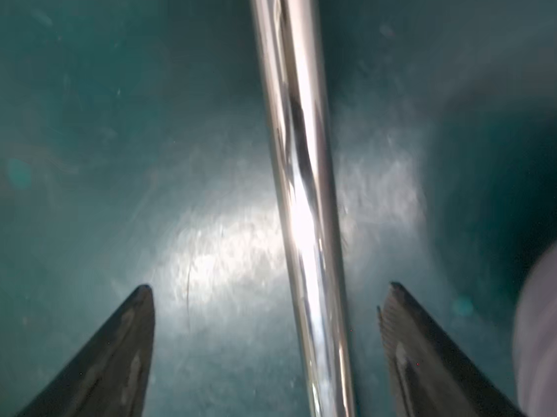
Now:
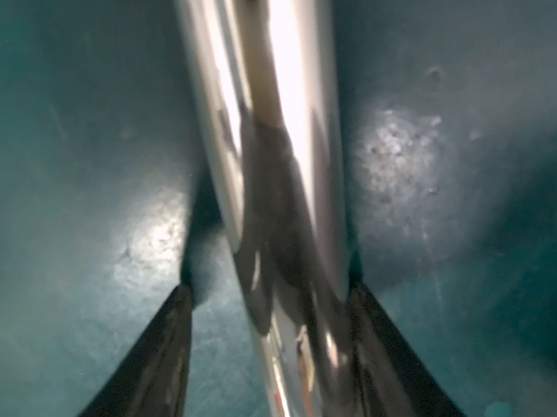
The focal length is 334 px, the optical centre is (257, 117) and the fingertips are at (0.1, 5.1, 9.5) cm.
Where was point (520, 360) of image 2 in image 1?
[472, 253]
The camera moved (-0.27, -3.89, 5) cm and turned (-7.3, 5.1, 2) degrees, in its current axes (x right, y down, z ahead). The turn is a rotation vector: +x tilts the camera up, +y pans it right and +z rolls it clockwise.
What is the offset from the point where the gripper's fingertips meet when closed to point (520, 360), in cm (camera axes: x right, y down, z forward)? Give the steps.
Match in image 1: (472, 253)
Lens distortion: small
Without the rotation = (472, 253) rotated by (7.3, -5.1, -2) degrees = (428, 194)
Parallax in y = 194 − 360 = -166 px
Pixels from centre = 194 − 117 = 77 px
Depth = (focal length × move down − pixels from centre × move ahead) / parallax = (334 × (-3.89) − 77 × 5) / (-166) = (-1299.26 − 385) / (-166) = -1684.26 / (-166) = 10.1 cm
Right of the camera ≈ 8.0 cm
Down from the camera ≈ 6.9 cm
Offset = (right, down, depth) − fingertips = (8.0, 6.9, 10.1) − (0.1, 5.1, 9.5) = (7.9, 1.8, 0.6) cm
Between the fingers? no
